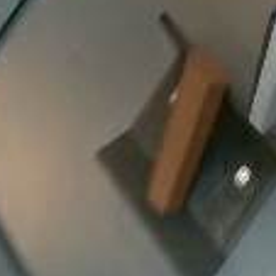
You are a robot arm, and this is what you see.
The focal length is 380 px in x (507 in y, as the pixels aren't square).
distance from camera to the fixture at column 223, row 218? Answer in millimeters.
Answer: 318 mm.
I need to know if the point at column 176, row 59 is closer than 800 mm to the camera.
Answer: Yes.
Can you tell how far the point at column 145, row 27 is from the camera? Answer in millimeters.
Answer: 366 mm.
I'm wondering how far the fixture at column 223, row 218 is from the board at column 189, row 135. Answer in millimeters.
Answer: 76 mm.
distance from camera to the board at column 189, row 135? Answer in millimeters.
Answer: 272 mm.
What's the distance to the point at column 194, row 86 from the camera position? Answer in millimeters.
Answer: 258 mm.
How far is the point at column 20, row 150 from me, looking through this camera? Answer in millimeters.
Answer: 399 mm.
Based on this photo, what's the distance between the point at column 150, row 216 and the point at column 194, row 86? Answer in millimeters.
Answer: 95 mm.
